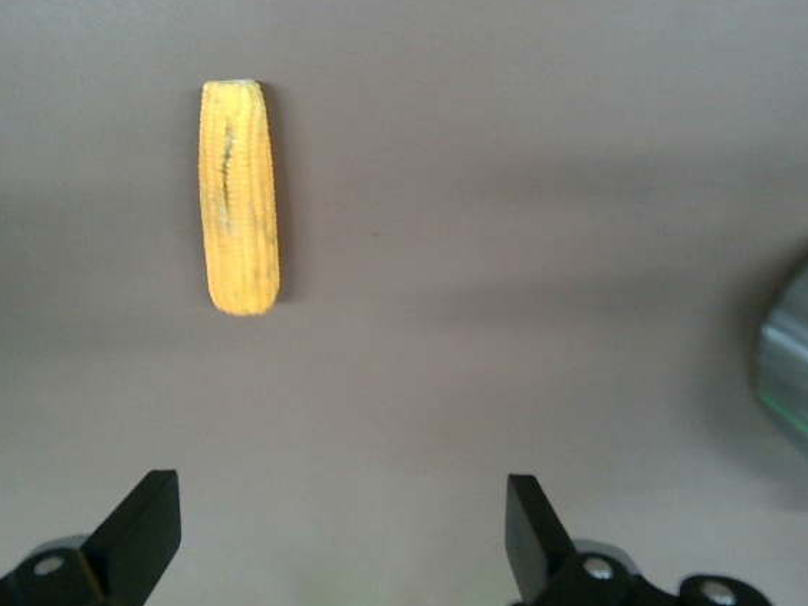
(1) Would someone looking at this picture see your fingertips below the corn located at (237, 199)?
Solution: yes
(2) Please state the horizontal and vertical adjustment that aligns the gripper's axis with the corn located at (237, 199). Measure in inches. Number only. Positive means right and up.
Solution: (-3.1, 3.6)
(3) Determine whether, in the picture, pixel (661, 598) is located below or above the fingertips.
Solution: below
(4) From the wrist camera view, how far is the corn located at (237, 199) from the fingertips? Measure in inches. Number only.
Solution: 9.2
